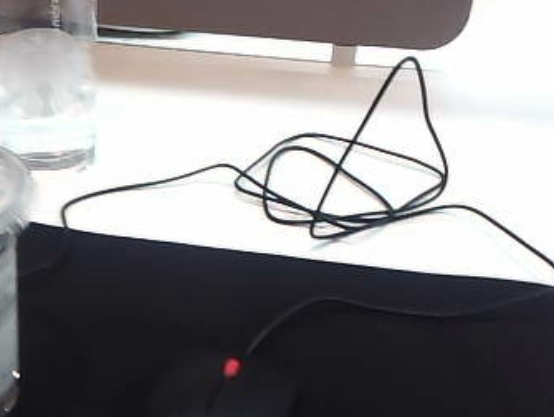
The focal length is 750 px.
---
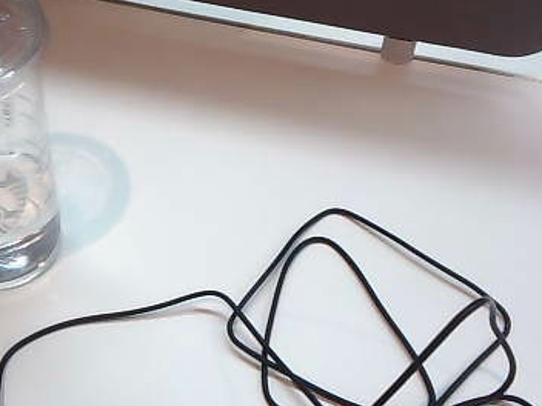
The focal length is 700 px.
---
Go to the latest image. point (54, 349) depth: 35 centimeters
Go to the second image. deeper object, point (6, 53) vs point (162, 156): point (162, 156)
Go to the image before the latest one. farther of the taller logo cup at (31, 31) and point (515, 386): the taller logo cup at (31, 31)
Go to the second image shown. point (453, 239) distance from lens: 41 centimeters
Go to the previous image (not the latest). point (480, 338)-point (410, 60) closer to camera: point (480, 338)
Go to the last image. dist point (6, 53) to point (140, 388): 17 centimeters
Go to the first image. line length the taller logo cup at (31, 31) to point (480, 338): 31 centimeters
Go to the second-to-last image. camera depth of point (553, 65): 75 centimeters
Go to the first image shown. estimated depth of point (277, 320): 37 centimeters
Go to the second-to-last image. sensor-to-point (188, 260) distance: 42 centimeters
